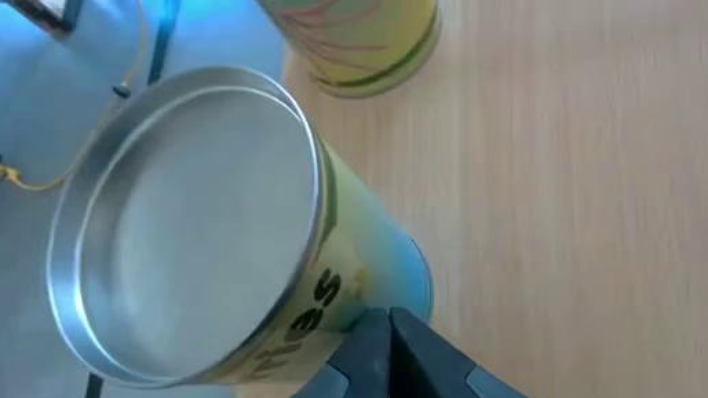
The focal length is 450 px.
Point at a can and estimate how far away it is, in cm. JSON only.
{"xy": [227, 245], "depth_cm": 9.9}
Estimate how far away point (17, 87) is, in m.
2.238
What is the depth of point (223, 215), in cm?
10.1
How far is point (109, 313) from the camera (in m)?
0.107
